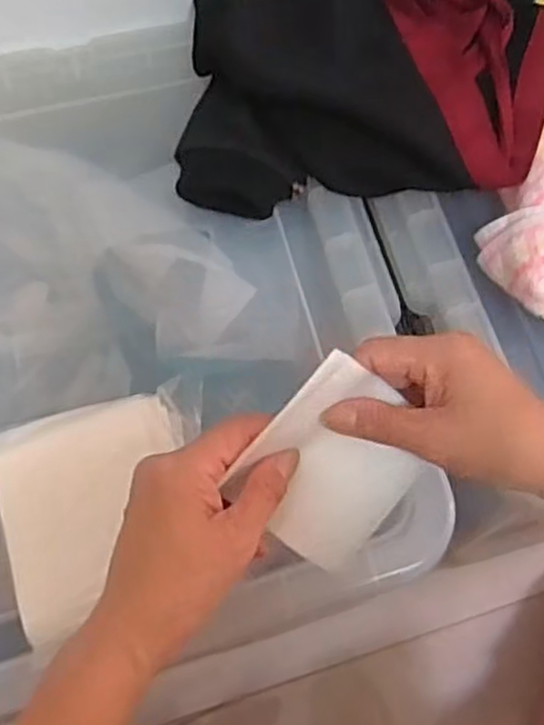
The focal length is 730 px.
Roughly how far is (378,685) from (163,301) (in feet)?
1.684

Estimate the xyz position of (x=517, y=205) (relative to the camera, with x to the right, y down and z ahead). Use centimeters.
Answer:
(17.6, -11.3, 50.3)

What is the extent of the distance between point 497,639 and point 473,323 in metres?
0.434

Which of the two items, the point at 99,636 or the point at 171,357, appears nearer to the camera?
the point at 99,636

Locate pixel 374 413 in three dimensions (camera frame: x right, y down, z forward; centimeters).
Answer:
(5.2, 2.6, 36.8)

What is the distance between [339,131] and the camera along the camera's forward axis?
0.521 m

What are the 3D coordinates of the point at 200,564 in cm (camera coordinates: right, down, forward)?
(-3.1, 9.0, 33.8)

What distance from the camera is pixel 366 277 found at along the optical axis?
0.526 meters

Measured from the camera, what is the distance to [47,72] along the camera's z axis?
2.000 feet

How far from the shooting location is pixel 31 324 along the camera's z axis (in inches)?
21.40

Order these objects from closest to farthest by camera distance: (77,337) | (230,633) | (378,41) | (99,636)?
(99,636) < (230,633) < (378,41) < (77,337)

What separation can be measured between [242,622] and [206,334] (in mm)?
193

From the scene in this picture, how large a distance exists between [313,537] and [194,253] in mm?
242

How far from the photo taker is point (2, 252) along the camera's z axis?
0.604m

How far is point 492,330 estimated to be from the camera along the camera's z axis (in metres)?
0.497

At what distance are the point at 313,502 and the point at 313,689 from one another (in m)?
0.497

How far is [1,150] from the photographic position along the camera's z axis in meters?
0.616

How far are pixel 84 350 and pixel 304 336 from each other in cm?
16.1

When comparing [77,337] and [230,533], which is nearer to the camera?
[230,533]

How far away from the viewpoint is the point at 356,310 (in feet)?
1.717

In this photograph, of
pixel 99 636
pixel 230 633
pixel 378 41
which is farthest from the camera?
pixel 378 41

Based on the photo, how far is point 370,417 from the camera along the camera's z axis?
368 millimetres
